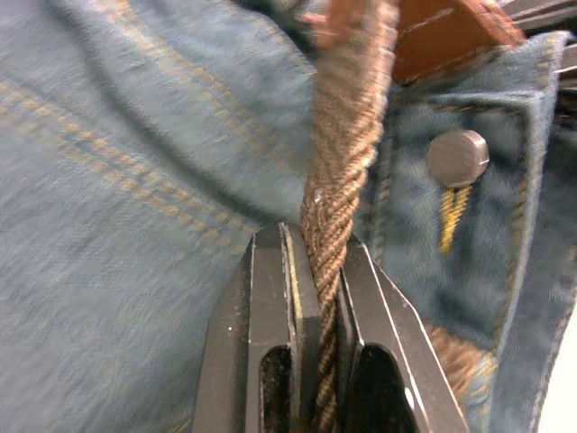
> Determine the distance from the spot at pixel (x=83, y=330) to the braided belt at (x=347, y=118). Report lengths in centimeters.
7.6 cm
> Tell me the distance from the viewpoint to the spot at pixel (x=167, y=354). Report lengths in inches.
3.3 in
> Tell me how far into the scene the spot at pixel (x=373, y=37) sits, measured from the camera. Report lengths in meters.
0.070 m
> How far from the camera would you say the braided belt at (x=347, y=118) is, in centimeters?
7.1 cm
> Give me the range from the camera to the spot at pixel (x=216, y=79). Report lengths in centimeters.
11.2 cm
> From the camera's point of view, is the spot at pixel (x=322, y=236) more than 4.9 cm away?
yes
